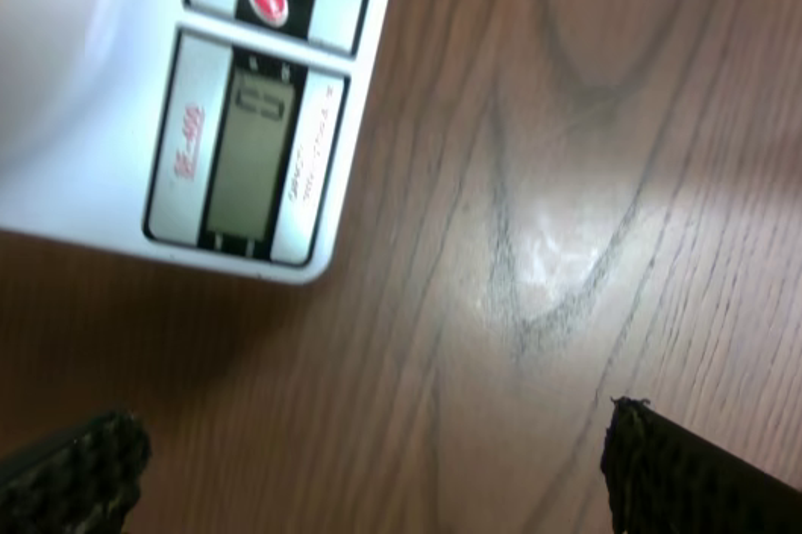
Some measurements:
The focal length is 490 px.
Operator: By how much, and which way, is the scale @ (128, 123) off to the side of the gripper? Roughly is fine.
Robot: That's 3 in to the left.
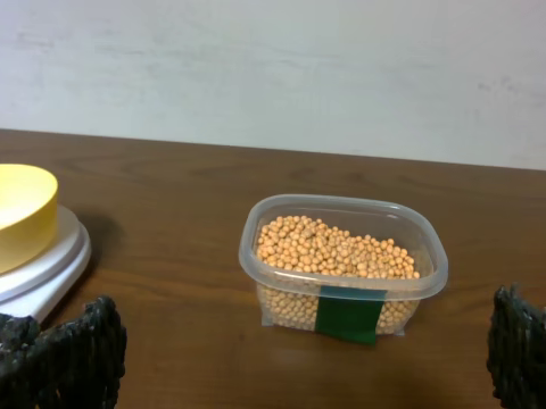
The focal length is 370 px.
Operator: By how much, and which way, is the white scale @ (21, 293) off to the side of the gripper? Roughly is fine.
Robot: That's 8 in to the left.
